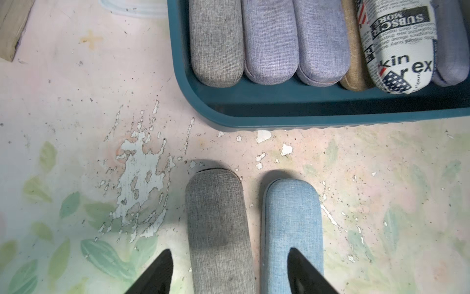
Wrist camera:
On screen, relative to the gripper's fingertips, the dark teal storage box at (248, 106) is higher.
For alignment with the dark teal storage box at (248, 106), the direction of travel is right.
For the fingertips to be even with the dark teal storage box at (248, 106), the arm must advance 0.147 meters.
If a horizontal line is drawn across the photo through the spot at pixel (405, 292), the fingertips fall above it.
